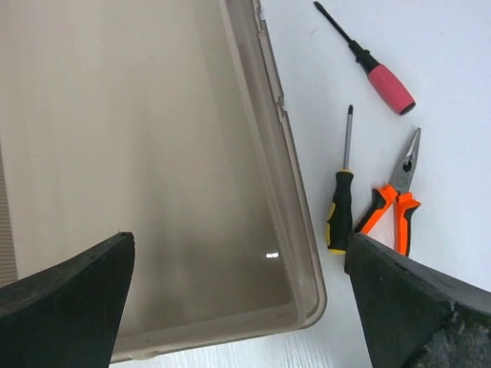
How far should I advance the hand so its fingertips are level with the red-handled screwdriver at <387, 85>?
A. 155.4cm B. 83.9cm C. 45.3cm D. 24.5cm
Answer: D.
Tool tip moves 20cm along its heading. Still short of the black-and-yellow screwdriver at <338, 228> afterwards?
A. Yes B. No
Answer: B.
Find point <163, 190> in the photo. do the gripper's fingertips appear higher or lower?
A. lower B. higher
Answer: A.
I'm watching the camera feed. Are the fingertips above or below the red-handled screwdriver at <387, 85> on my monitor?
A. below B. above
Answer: A.
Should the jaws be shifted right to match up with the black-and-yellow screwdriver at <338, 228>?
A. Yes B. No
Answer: A.
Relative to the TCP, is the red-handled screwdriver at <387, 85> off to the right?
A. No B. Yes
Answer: B.
